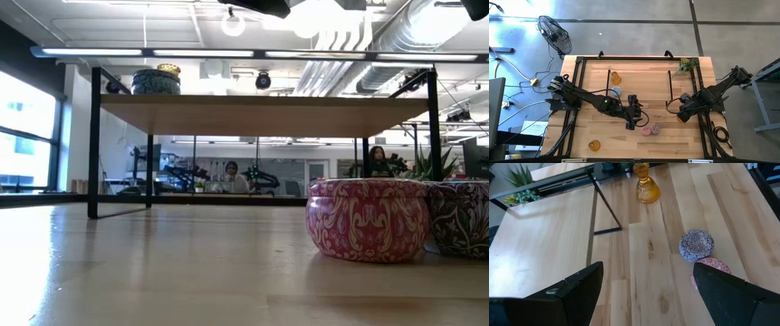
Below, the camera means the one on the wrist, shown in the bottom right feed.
1. Should you shift left or right to be lined up with the purple holder at x=696, y=244?
Right
2. Estimate how much forward motion is left before the fingertips draw level with the purple holder at x=696, y=244. A rough figure will do. Write numbers in words.
Sixteen centimetres
